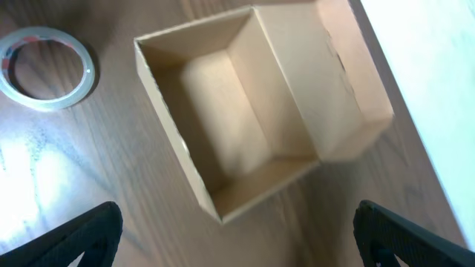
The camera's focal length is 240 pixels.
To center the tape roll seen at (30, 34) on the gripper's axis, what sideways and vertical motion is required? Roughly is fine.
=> 24 cm left and 6 cm up.
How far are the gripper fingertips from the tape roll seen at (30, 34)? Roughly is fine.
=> Approximately 33 cm.
